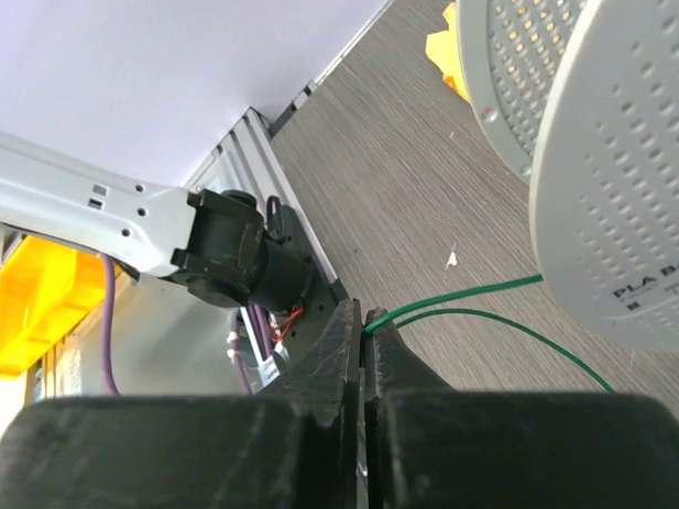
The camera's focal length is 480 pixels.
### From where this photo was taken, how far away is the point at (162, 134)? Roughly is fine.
0.67m

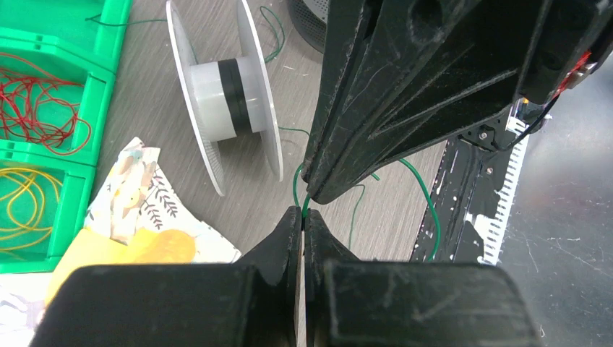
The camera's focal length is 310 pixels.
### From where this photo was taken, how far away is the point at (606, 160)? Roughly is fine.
0.52m

